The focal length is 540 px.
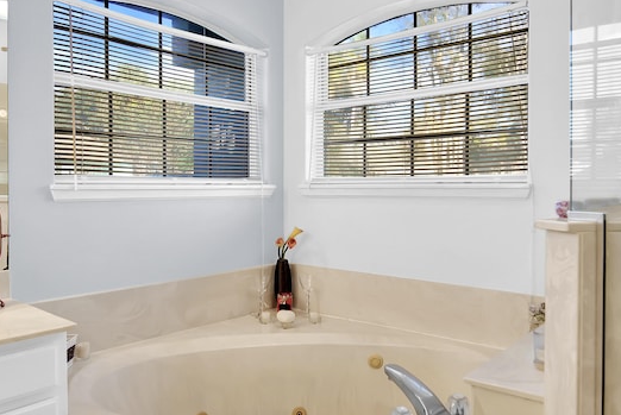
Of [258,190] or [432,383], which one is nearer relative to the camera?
[432,383]

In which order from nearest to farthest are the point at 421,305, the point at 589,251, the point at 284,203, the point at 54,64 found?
the point at 589,251, the point at 54,64, the point at 421,305, the point at 284,203

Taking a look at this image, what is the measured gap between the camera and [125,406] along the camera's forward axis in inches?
83.0

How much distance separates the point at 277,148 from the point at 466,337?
1.42 metres

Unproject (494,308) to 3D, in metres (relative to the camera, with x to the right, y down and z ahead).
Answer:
(0.79, 0.43, 2.33)

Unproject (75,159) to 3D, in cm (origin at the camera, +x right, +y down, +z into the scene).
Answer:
(-98, -20, 222)

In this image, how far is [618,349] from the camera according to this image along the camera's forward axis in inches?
44.1

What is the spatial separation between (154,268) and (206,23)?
4.23 feet

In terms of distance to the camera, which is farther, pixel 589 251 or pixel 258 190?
pixel 258 190

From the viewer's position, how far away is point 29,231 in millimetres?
2064

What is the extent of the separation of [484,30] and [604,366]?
67.8 inches

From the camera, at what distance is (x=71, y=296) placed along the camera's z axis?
2.20m

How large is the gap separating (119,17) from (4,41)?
0.56 m

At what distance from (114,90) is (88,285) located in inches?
33.8

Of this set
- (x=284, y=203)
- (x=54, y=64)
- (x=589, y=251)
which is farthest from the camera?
(x=284, y=203)

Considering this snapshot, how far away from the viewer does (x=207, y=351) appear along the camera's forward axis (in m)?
2.45

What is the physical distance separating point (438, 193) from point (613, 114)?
1382 mm

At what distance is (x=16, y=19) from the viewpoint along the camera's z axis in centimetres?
200

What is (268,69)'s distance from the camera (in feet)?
9.84

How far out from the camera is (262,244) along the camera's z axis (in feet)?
9.85

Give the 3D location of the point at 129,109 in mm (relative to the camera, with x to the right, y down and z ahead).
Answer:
(-831, -447, 2439)

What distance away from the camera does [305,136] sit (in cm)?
300

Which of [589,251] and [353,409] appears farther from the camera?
[353,409]
